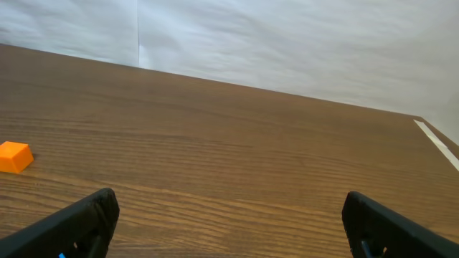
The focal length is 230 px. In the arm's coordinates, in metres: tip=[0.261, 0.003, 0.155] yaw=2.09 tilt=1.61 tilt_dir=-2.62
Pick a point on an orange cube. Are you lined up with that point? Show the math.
Orange cube: pixel (14, 157)
Where the gripper would land, going straight down: below the image
Offset right in the image ≈ -0.244 m
Offset up in the image ≈ 0.130 m
Image right, in the arm's axes = (cos(yaw), sin(yaw)) = (cos(2.09), sin(2.09)) = (-0.496, 0.868)
Image up, in the arm's axes = (-sin(yaw), cos(yaw)) = (-0.868, -0.496)
Move = offset right × image right + offset up × image up = -0.244 × (-0.496, 0.868) + 0.130 × (-0.868, -0.496) = (0.008, -0.276) m
New position = tip + move = (0.261, 0.003) + (0.008, -0.276) = (0.269, -0.273) m
Distance to move = √(0.008² + (-0.276)²) = 0.276 m
Lined up (within 0.02 m)? 0.276 ≥ 0.02, so no
